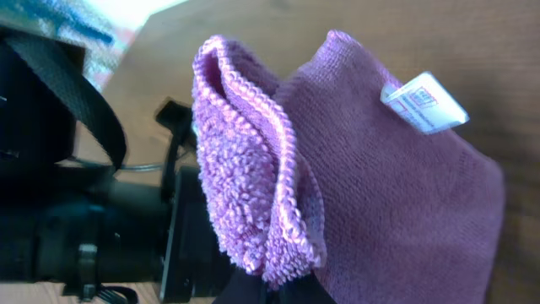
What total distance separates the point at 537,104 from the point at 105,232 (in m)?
0.259

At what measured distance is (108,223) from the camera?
0.134 meters

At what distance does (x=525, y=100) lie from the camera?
0.571 feet

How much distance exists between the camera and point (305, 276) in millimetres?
62

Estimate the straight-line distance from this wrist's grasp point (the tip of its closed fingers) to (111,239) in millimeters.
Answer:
85

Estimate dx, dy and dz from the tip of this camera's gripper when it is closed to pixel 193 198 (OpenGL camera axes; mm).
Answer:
(-35, 12, -37)

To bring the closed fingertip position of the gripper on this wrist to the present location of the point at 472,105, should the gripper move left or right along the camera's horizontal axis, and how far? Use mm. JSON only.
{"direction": "right", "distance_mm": 144}

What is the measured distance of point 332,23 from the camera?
1.014ft

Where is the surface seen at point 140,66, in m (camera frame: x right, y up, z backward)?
(-0.281, 0.187, -0.602)

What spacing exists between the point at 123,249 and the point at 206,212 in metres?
0.044

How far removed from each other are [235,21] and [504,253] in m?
0.435

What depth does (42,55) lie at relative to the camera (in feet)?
0.355

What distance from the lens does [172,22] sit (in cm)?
60.9

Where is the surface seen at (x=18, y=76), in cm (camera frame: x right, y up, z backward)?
(-9.8, 2.9, -10.7)

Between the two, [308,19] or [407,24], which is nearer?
[407,24]

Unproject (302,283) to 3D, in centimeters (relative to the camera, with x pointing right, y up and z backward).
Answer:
(0.8, -2.9, -6.0)

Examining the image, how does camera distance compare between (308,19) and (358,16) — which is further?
(308,19)

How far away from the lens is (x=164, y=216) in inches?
5.67

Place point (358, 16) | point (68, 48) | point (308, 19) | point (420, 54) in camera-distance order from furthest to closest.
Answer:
point (308, 19) → point (358, 16) → point (420, 54) → point (68, 48)

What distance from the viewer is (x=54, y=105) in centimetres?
11.9

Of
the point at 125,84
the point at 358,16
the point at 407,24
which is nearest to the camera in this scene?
the point at 407,24

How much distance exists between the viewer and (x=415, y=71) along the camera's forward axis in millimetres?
226

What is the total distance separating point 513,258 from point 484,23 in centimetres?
17.4

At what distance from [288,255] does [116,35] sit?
3.348ft

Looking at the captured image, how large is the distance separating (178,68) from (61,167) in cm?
38.0

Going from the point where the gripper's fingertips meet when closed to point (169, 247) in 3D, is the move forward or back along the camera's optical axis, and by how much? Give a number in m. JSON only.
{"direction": "forward", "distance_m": 0.027}

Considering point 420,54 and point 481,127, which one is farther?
point 420,54
